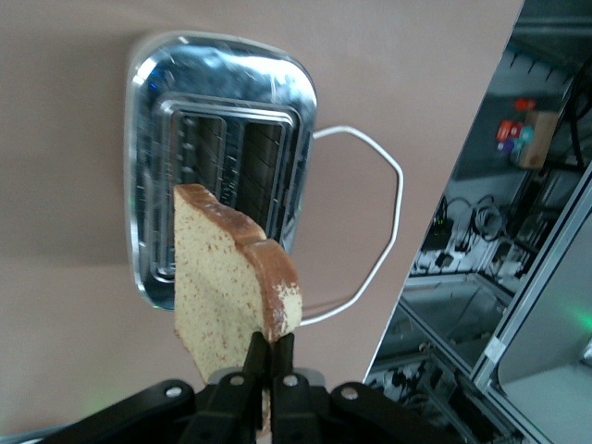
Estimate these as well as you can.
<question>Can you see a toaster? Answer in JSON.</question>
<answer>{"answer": true}</answer>
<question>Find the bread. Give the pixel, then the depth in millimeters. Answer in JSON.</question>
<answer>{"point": [227, 296], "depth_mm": 171}</answer>
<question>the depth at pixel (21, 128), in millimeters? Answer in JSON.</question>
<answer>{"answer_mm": 374}</answer>
